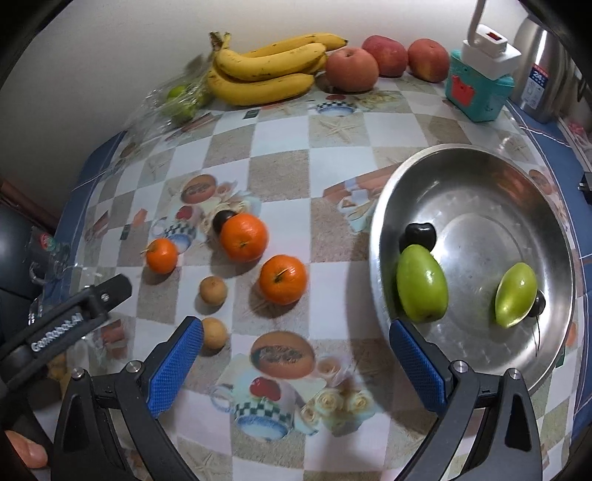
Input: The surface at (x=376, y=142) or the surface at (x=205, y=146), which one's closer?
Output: surface at (x=376, y=142)
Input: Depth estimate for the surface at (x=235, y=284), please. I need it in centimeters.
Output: 19.5
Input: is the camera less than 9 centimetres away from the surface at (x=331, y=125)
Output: No
